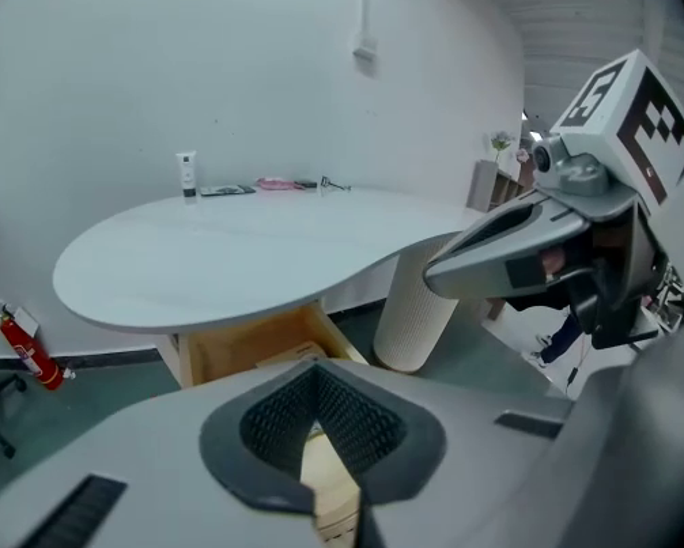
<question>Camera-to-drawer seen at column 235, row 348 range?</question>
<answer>32.4cm</answer>
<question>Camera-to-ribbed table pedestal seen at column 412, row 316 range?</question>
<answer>78.8cm</answer>
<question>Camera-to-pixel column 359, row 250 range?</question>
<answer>24.4cm</answer>
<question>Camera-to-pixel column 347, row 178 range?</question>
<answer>76.6cm</answer>
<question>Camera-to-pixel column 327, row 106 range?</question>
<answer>58.5cm</answer>
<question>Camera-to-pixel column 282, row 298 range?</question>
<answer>14.8cm</answer>
